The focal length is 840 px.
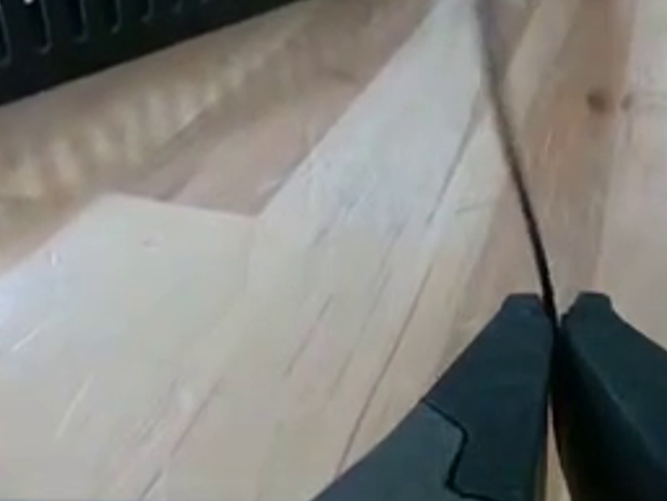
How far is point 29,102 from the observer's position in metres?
0.289

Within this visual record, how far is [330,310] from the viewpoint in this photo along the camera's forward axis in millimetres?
192

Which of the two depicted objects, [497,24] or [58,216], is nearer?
[58,216]

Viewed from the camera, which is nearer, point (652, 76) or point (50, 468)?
point (50, 468)

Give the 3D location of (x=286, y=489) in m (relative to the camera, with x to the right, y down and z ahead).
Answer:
(-0.007, 0.041, 0.152)

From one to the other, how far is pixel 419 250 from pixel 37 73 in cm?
15.5

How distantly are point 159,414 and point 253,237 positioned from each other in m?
0.062

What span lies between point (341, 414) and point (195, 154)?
0.382 feet

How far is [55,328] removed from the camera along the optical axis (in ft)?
0.628

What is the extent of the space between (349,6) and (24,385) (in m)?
0.243

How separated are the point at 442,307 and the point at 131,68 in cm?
17.5

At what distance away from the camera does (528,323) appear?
0.305ft

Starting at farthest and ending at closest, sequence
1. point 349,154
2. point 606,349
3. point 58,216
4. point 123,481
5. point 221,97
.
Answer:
point 221,97
point 349,154
point 58,216
point 123,481
point 606,349

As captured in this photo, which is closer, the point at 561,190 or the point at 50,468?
the point at 50,468

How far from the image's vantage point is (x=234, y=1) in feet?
1.140

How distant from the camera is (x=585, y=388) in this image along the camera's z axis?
8.3 cm

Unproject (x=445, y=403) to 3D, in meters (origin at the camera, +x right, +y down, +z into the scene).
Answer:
(0.010, 0.013, 0.074)

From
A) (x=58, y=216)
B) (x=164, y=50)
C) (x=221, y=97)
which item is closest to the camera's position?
(x=58, y=216)

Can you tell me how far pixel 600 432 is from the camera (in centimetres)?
7.9

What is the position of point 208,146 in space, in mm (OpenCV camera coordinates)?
(-36, -32, 261)

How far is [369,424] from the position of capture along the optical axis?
6.42 inches

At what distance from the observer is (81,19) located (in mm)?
298

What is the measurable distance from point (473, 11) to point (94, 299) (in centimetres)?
23.0
